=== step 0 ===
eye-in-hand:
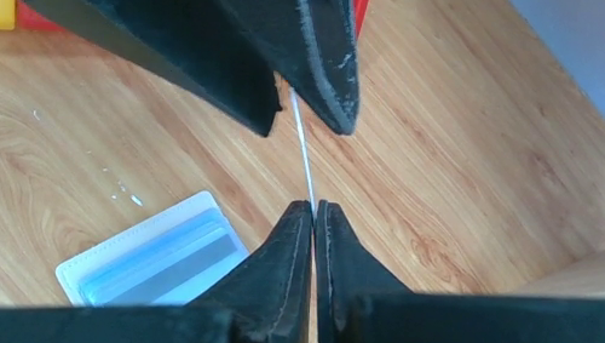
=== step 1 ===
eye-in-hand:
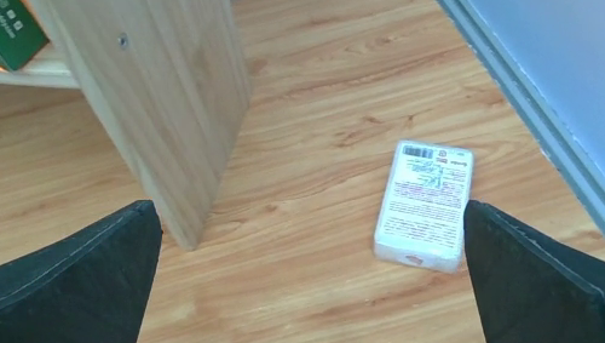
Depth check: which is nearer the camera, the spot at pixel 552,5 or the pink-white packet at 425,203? the pink-white packet at 425,203
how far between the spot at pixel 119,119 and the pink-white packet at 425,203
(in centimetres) 25 cm
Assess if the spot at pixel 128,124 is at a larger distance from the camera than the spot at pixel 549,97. no
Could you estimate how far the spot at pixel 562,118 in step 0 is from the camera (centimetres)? 58 cm
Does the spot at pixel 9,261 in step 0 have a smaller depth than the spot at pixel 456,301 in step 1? yes
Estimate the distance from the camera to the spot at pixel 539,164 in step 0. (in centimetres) 53 cm
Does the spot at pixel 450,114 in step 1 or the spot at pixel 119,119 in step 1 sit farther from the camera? the spot at pixel 450,114 in step 1
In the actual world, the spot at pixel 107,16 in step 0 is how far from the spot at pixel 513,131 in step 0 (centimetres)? 48 cm
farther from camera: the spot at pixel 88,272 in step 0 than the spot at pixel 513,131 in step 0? no
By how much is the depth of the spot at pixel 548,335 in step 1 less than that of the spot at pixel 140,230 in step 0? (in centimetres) 22 cm
